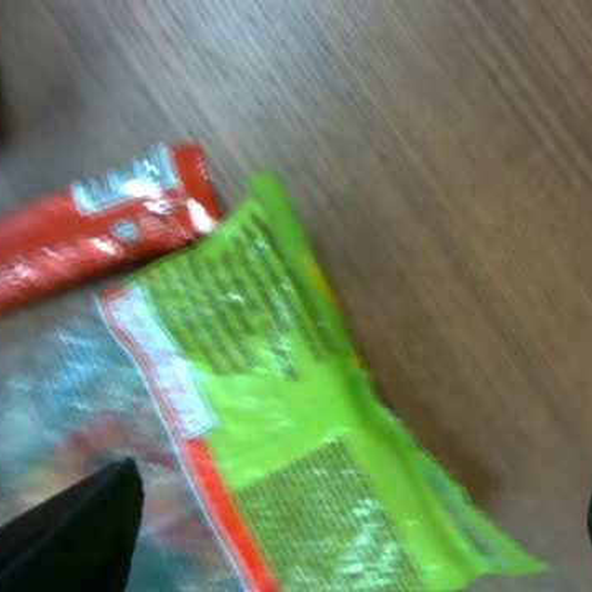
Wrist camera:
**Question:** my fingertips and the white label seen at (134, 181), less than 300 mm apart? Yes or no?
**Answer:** Yes.

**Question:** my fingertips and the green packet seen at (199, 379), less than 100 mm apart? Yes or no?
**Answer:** Yes.

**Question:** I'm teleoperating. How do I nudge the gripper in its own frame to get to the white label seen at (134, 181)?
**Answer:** 78 mm left, 32 mm up, 105 mm forward.

